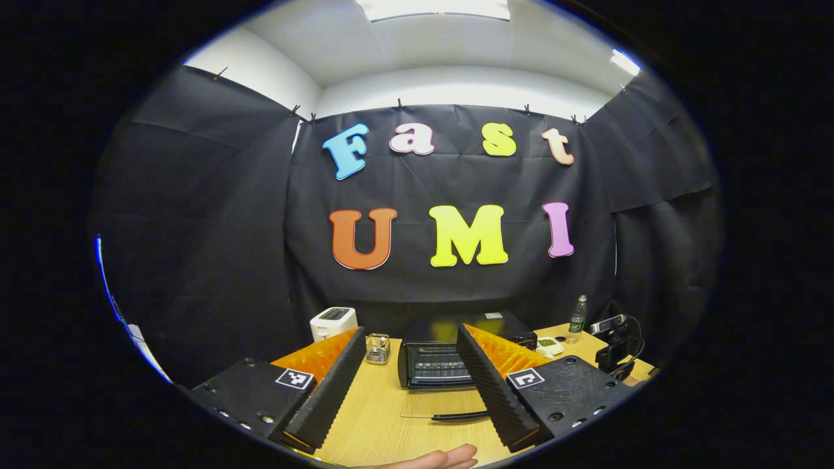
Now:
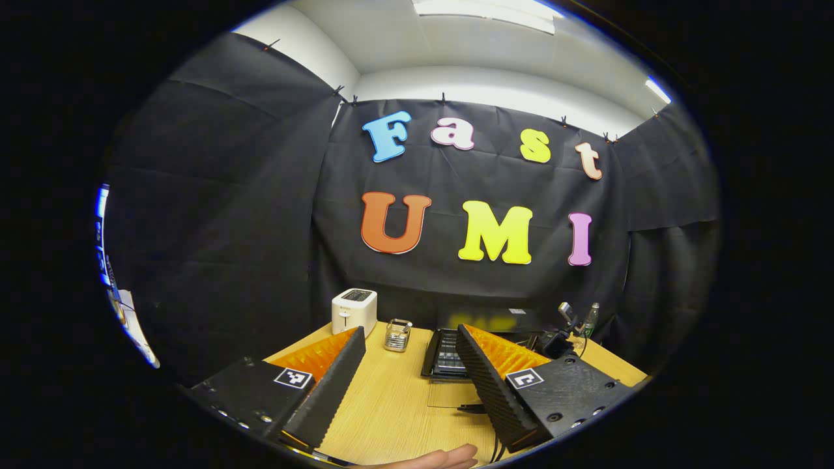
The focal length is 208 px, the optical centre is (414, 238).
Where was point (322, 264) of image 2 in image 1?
[302, 287]
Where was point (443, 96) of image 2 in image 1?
[399, 102]
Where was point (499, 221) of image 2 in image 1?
[469, 223]
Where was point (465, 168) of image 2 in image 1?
[428, 173]
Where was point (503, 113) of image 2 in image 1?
[463, 110]
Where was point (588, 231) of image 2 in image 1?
[566, 220]
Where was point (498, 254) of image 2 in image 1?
[472, 256]
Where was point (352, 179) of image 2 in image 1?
[317, 200]
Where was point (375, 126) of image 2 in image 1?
[334, 142]
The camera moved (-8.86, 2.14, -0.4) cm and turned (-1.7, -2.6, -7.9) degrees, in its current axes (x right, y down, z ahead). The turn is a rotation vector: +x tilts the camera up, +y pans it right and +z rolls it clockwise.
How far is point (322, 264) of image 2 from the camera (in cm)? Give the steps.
Match in image 1: (302, 287)
Lens distortion: too large to triangulate
Estimated depth ≈ 89.3 cm
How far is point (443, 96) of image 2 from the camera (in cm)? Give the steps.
Match in image 1: (399, 102)
Lens distortion: too large to triangulate
Estimated depth ≈ 96.2 cm
